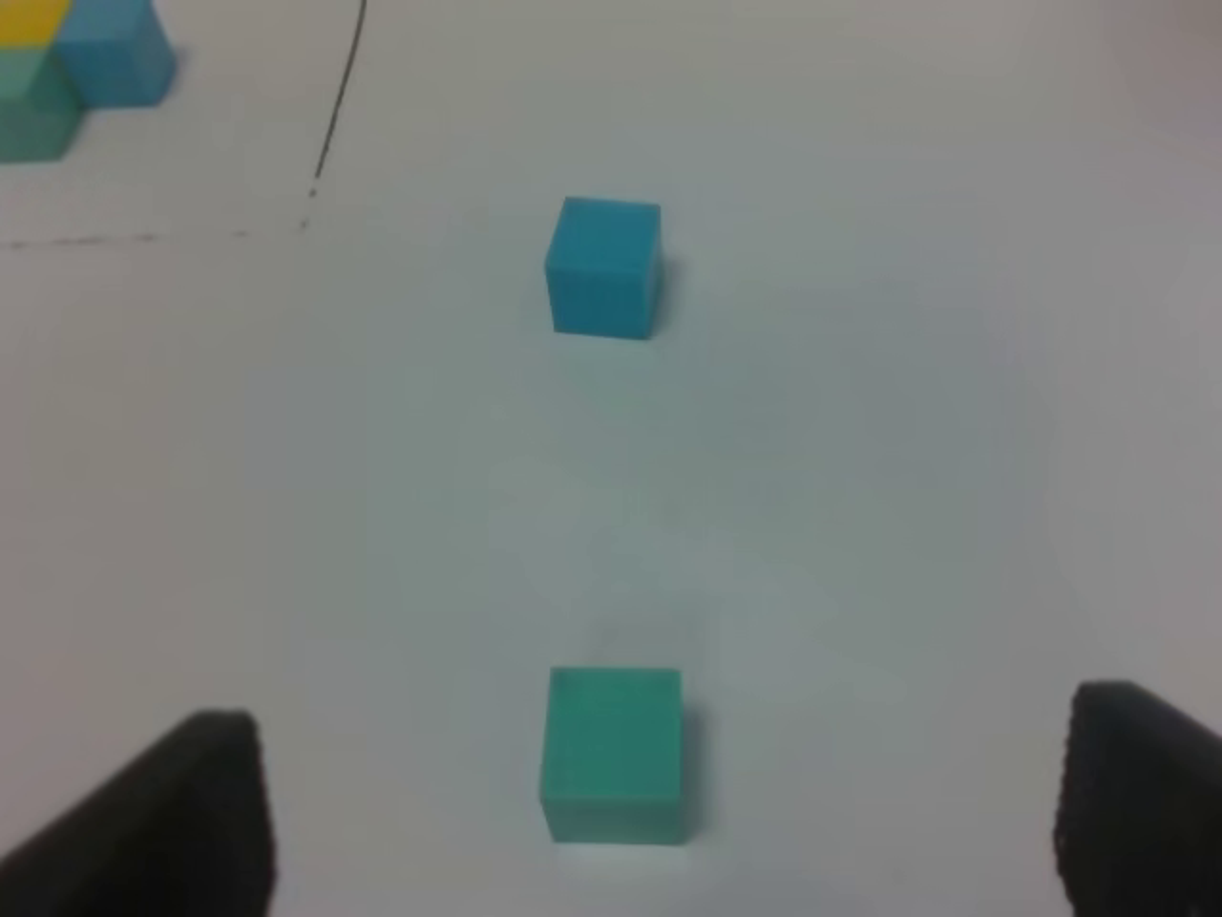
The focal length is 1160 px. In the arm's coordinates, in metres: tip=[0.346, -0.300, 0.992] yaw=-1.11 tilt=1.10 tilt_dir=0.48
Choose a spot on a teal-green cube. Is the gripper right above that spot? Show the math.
Teal-green cube: pixel (611, 755)
Spot straight below the gripper: below the picture
Gap right in the picture ≈ -0.004 m
Gap up in the picture ≈ 0.088 m
Picture right, in the arm's axes = (cos(yaw), sin(yaw)) = (cos(-1.11), sin(-1.11)) = (0.445, -0.896)
Picture up, in the arm's axes = (-sin(yaw), cos(yaw)) = (0.896, 0.445)
Move = gap right · picture right + gap up · picture up = -0.004 · (0.445, -0.896) + 0.088 · (0.896, 0.445) = (0.077, 0.043) m
Goal = tip + move = (0.346, -0.300) + (0.077, 0.043) = (0.423, -0.257) m
Length of the move = √(0.077² + 0.043²) = 0.088 m
Lined up (within 0.02 m)? 0.088 ≥ 0.02, so no
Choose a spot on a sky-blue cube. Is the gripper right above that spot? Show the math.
Sky-blue cube: pixel (606, 264)
Spot straight below the gripper: below the picture
Gap right in the picture ≈ -0.002 m
Gap up in the picture ≈ 0.277 m
Picture right, in the arm's axes = (cos(yaw), sin(yaw)) = (cos(-1.11), sin(-1.11)) = (0.445, -0.896)
Picture up, in the arm's axes = (-sin(yaw), cos(yaw)) = (0.896, 0.445)
Move = gap right · picture right + gap up · picture up = -0.002 · (0.445, -0.896) + 0.277 · (0.896, 0.445) = (0.247, 0.125) m
Goal = tip + move = (0.346, -0.300) + (0.247, 0.125) = (0.593, -0.175) m
Length of the move = √(0.247² + 0.125²) = 0.277 m
Lined up (within 0.02 m)? 0.277 ≥ 0.02, so no
